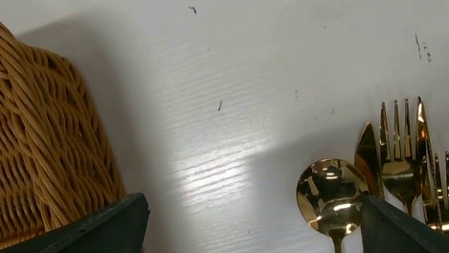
the fork at column 399, row 167 sideways distance from gripper	right by 7.7 centimeters
the wicker tray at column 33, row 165 sideways distance from gripper	left by 11.2 centimeters
the spoon at column 331, row 187 sideways distance from gripper	right by 3.8 centimeters
fingertip advance needed to reach the wicker tray	3.5 centimeters
gripper approach distance the fork at column 399, row 167	4.4 centimeters
